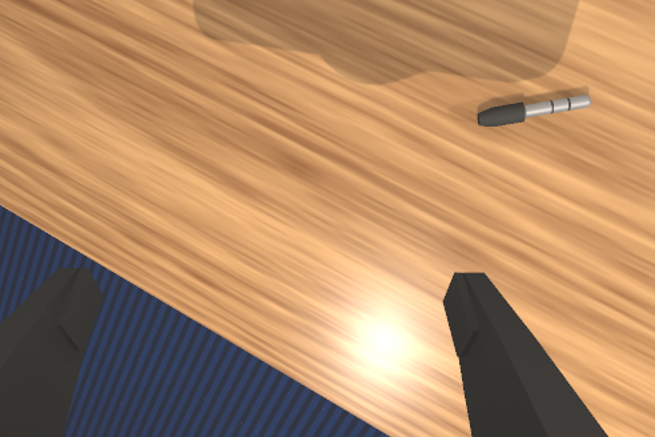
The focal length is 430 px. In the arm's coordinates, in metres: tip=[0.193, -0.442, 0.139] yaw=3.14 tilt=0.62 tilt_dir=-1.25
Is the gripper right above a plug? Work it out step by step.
Plug: pixel (529, 111)
Where the gripper would land if lowered vertically: (339, 204)
Offset right in the image ≈ 0.097 m
Offset up in the image ≈ 0.054 m
Image right, in the arm's axes = (cos(yaw), sin(yaw)) = (cos(3.14), sin(3.14)) = (-1.000, 0.002)
Image up, in the arm's axes = (-sin(yaw), cos(yaw)) = (-0.002, -1.000)
Move = offset right * image right + offset up * image up = 0.097 * (-1.000, 0.002) + 0.054 * (-0.002, -1.000) = (-0.097, -0.054) m
Goal = tip + move = (0.193, -0.442) + (-0.097, -0.054) = (0.096, -0.496) m
Distance to move = sqrt((-0.097)^2 + (-0.054)^2) = 0.111 m
Lined up (within 0.02 m)? 0.111 >= 0.02, so no
